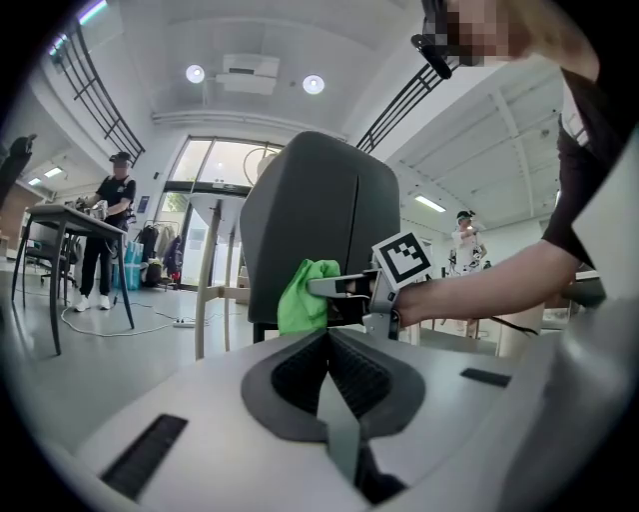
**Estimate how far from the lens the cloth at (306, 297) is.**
Close to 0.247 m.

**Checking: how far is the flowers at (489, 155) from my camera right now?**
I can't find the flowers in this picture.

